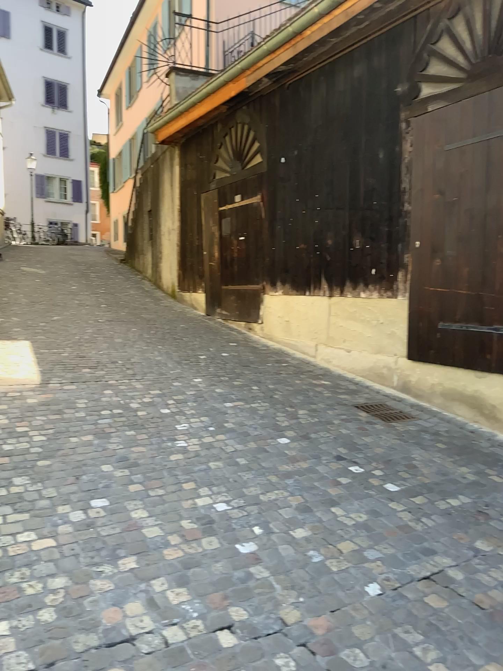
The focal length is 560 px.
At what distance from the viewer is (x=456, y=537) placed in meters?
3.02

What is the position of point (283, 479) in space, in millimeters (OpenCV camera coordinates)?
(195, 936, 3578)

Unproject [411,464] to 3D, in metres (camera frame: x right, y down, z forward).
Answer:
(1.13, 0.93, 3.97)

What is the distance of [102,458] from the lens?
365 centimetres

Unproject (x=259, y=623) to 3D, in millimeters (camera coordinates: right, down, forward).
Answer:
(27, 1167, 2244)

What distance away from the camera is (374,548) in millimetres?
2857

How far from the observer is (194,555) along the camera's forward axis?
8.78ft

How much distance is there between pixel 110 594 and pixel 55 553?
1.40ft

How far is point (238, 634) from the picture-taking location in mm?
2178

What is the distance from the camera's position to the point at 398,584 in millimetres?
2570

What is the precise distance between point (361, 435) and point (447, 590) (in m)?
1.95

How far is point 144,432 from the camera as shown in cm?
414

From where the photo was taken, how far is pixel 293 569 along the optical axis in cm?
263

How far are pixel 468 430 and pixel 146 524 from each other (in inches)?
121

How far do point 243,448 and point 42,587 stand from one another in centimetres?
186

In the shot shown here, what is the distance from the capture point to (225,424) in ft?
14.6

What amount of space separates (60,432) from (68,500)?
1007 mm
